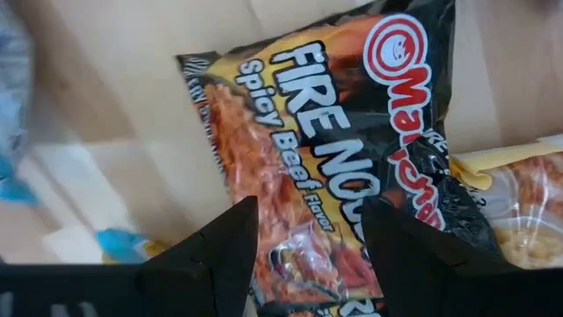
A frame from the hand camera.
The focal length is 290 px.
Input: If the gripper's fingertips can go 20 centimeters, is the yellow packet seen at <528, 202> close enough to reach in a straight line? Write 1 for yes and 0 for no.
Output: 1
Input: From the gripper's fingertips, is the dark Fire Noodle packet seen at <342, 151> farther than 5.5 centimeters away in a straight line? Write 1 for yes and 0 for no.
Output: 0
